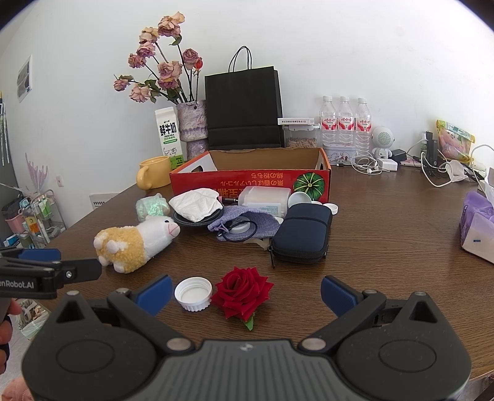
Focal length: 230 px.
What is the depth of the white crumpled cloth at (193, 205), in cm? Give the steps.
Physical size ≈ 7.5 cm
Edges: (177, 212), (218, 196)
Size in pixels = √((218 − 177)² + (212 − 196)²) = 44 px
Depth = focal length × physical size / size in pixels = 230 × 7.5 / 44 = 39.2 cm
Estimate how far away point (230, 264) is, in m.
0.299
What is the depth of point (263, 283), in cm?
22.3
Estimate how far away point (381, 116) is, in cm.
66.8
